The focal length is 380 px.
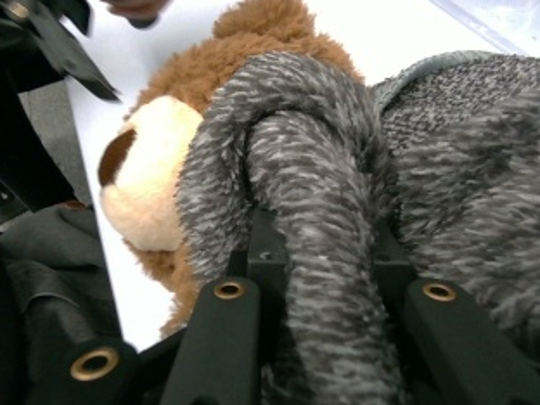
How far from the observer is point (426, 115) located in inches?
4.12

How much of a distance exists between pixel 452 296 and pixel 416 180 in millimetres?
36

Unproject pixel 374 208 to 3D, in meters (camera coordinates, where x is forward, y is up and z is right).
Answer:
(0.096, -0.002, 0.027)

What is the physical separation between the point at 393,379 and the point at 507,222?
0.046 metres

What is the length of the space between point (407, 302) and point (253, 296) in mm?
29

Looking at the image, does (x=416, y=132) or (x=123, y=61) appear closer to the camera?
(x=416, y=132)

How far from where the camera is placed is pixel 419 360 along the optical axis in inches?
2.63

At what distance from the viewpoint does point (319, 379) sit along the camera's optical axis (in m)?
0.066

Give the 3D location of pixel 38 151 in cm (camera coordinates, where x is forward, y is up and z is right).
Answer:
(49.4, 6.7, -30.3)

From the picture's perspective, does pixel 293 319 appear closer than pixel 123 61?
Yes

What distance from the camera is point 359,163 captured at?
9.2cm

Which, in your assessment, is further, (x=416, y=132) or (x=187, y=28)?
(x=187, y=28)

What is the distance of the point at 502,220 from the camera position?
86 mm

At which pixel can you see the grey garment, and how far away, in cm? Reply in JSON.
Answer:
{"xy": [428, 168], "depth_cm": 9.5}

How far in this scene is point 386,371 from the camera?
0.067 meters

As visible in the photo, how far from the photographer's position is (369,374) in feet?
0.213

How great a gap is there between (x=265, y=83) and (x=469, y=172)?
2.15 inches

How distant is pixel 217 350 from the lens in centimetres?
5.5
